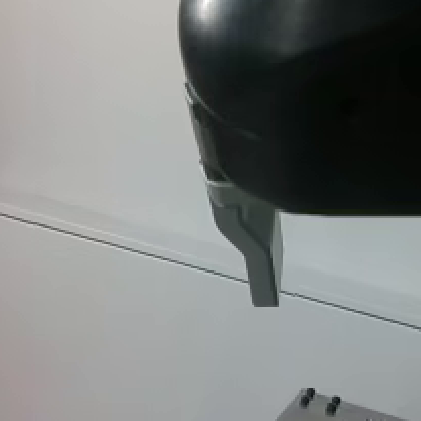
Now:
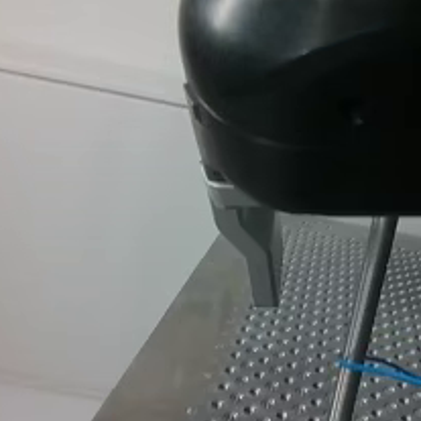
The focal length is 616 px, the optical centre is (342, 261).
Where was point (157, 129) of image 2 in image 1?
[237, 304]
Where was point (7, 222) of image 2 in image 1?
[78, 384]
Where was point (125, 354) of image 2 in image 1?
out of view
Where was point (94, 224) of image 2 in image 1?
[160, 395]
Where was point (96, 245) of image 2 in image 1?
[159, 416]
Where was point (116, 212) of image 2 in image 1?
[184, 384]
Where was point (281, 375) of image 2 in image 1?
out of view
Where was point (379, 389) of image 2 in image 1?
out of view
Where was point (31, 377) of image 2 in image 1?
out of view
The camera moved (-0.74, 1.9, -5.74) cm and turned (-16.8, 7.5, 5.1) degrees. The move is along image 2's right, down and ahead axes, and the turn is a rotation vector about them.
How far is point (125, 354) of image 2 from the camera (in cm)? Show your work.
Same point in image 1: out of view, so can't triangulate
Depth: about 138.2 cm
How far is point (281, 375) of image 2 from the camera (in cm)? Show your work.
Same point in image 1: out of view, so can't triangulate
Depth: about 42.0 cm
